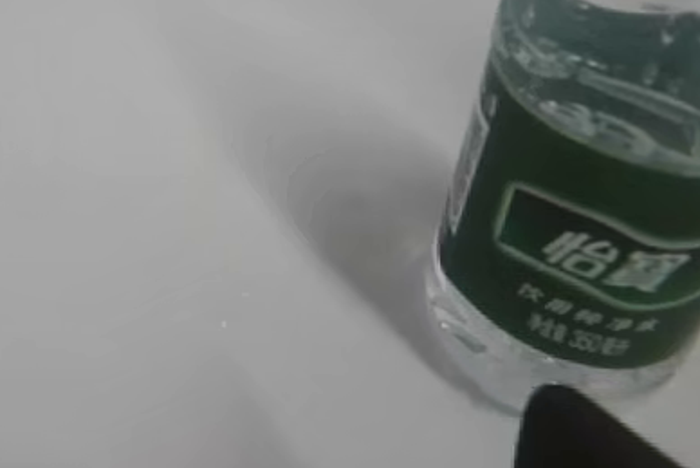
> Which horizontal direction, as seen in the wrist camera image, should the bottle @ 626,156 be moved so it's aligned with the gripper?
left
> If the gripper wants to line up with the green label @ 596,255, which way should it move laterally?
right
> quick one: in the image, would the green label @ 596,255 go down or up to get to the bottle @ 626,156?
up
